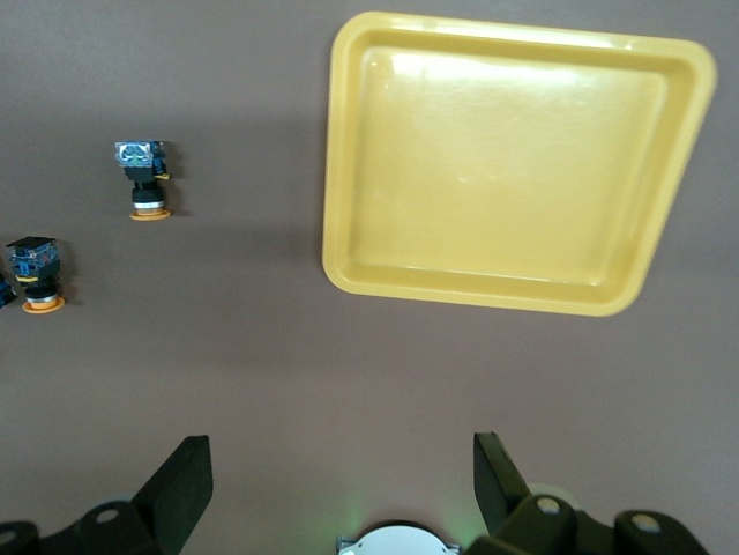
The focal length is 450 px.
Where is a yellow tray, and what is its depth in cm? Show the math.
Pixel: (506, 162)
Edge pixels: (328, 149), (677, 181)
Size in the image = √((677 − 328)² + (181 − 149)²) = 350 px
True size ≈ 33.2 cm
Distance = focal length × true size ÷ size in the image = 450 × 33.2 ÷ 350 = 42.7 cm
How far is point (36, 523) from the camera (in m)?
0.68
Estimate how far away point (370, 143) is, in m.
0.44
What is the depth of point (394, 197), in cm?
46.0
